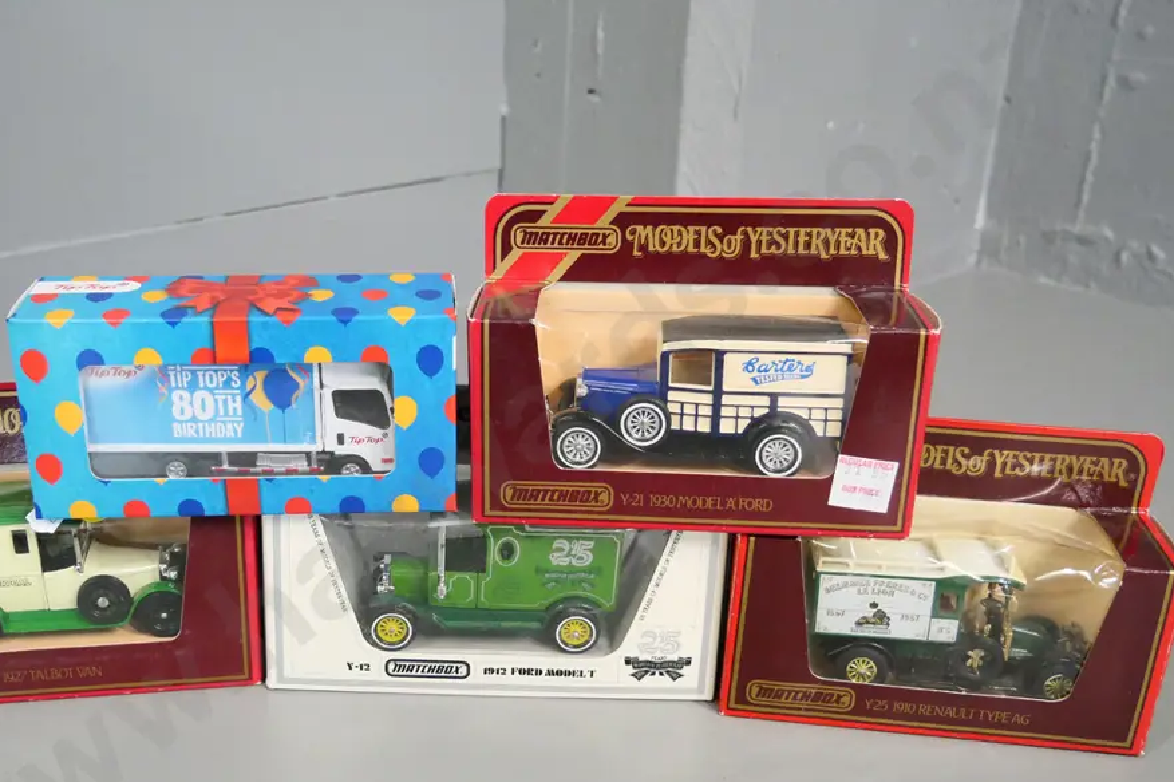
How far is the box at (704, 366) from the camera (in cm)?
46.0
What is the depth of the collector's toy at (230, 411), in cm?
47.5
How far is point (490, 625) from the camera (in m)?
0.477
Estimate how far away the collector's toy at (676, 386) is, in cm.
46.0
